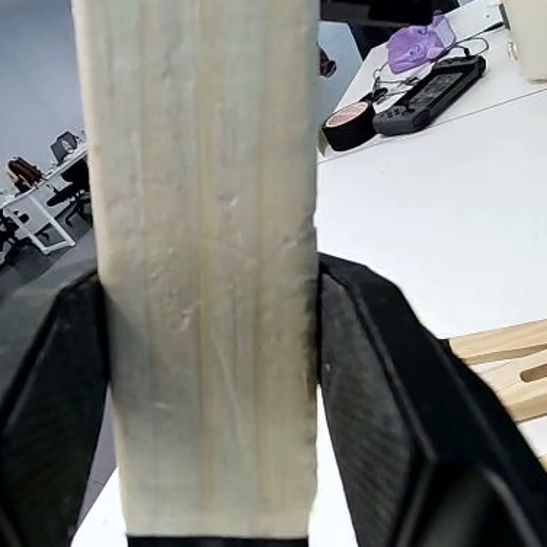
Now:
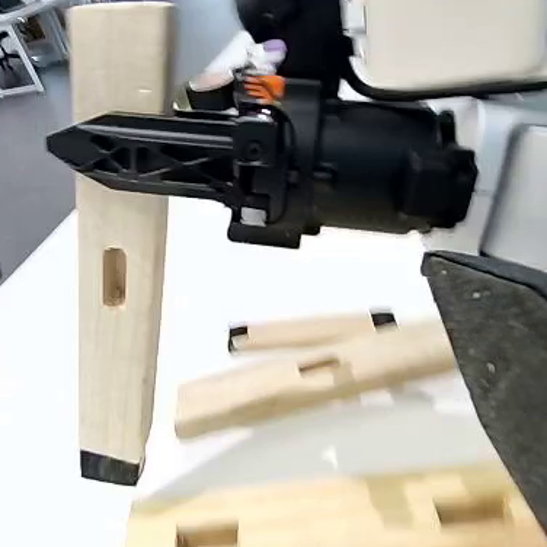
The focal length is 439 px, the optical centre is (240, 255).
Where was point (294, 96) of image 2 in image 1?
moved
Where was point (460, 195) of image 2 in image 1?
moved
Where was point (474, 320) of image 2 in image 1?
on the gripper
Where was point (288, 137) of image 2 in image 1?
moved
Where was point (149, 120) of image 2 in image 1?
moved
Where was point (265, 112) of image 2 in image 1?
moved
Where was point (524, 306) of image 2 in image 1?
on the gripper
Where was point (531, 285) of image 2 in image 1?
on the gripper
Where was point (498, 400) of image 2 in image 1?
on the gripper
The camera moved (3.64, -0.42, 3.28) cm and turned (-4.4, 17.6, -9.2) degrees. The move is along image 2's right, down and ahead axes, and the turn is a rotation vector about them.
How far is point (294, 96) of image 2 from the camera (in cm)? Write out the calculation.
Match in image 1: it moved, so can't triangulate
Depth by eye ≈ 16.6 cm
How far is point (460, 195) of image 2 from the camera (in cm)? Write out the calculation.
Match in image 1: it moved, so can't triangulate
Depth by eye ≈ 15.6 cm
